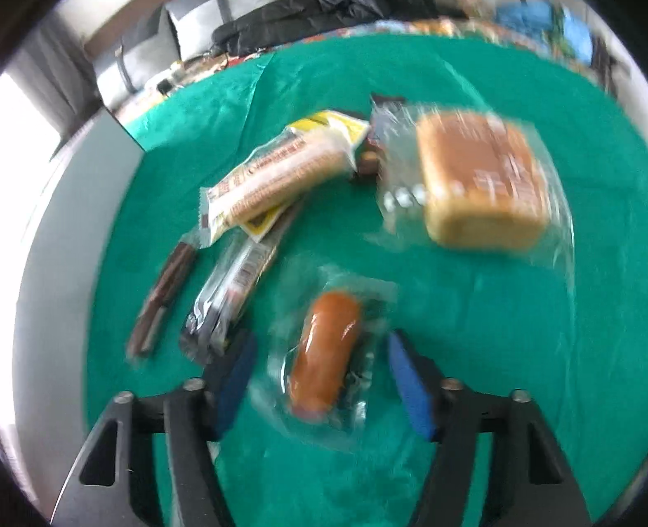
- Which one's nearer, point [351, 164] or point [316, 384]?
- Closer: point [316, 384]
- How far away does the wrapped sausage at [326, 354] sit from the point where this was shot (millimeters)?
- It's about 108 mm away.
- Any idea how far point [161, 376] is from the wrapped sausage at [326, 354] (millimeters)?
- 124 mm
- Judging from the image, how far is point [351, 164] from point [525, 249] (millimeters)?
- roughly 106 mm
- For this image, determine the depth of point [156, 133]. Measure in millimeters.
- 290 mm from the camera.
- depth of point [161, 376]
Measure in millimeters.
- I'd estimate 138 mm.
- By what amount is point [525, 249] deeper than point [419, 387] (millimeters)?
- 31 mm, approximately.
